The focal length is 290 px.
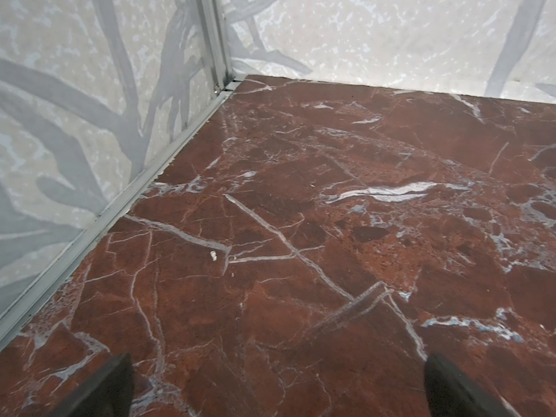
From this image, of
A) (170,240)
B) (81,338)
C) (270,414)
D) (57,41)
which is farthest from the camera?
(57,41)

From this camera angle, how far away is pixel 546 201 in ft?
0.766

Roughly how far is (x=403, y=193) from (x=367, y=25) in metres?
0.245

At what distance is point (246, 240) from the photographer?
0.756 feet

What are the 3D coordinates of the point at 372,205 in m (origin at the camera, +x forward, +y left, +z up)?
(0.245, -0.081, 0.003)

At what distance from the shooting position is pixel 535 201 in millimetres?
235

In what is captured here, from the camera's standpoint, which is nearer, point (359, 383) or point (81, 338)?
point (359, 383)

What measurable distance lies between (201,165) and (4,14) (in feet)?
0.589

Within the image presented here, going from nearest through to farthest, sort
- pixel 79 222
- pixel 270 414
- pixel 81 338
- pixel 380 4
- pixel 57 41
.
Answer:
pixel 270 414 < pixel 81 338 < pixel 57 41 < pixel 79 222 < pixel 380 4

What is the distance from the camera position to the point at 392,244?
21.7 centimetres

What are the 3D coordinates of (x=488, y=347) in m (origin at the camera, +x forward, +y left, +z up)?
(0.166, -0.123, -0.076)

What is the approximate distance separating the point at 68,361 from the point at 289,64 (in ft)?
1.378

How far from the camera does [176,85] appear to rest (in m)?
0.406

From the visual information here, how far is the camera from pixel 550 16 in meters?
0.310

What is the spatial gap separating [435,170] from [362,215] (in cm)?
9.2

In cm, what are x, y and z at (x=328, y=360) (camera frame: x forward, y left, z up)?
(16.8, -3.0, -8.3)

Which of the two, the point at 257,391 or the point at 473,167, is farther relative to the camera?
the point at 473,167

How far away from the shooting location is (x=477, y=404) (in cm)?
7.0

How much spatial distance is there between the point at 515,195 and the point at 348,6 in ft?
0.945

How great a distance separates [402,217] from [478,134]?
0.492 feet

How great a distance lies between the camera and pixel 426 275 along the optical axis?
199 mm

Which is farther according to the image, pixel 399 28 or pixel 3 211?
pixel 399 28

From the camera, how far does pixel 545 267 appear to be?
196mm
